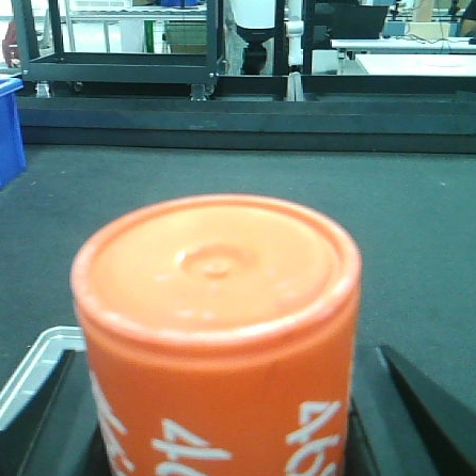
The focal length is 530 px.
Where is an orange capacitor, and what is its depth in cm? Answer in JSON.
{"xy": [217, 342], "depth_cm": 6.7}
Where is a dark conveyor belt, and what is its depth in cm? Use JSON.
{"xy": [432, 246], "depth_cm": 74.2}
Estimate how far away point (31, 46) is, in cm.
198.6
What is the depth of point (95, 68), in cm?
187.1
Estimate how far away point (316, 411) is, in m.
0.07
